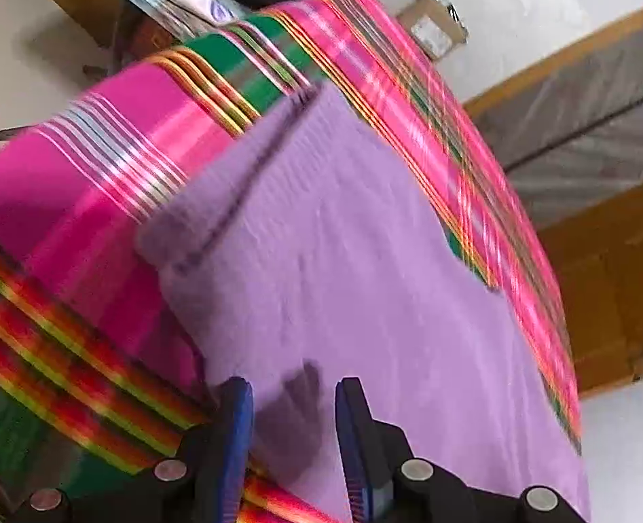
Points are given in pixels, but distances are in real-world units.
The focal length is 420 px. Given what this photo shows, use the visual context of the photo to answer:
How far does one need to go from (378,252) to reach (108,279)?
12.5cm

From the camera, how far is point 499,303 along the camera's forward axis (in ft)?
1.039

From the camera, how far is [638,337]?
3.489 feet

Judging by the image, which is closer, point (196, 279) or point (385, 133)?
point (196, 279)

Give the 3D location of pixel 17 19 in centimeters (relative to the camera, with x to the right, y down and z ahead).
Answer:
(-82.3, -69.4, 77.8)

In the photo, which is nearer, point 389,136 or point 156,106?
point 156,106

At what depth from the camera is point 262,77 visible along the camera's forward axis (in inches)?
8.85

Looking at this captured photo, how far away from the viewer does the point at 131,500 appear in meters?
0.064

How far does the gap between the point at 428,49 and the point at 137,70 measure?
1.289 metres

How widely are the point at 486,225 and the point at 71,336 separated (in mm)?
465

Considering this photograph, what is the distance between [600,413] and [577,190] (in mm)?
1080

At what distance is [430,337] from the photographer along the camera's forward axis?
0.704 feet

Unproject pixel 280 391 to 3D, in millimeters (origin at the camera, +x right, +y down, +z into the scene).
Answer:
(-14, 45, 138)

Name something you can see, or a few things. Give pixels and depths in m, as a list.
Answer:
- striped blanket (49, 212): 0.106 m

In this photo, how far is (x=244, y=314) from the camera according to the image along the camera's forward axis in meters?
0.136

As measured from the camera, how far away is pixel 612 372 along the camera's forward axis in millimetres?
1054

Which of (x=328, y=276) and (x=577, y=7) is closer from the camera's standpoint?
(x=328, y=276)

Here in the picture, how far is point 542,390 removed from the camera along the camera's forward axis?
0.372m
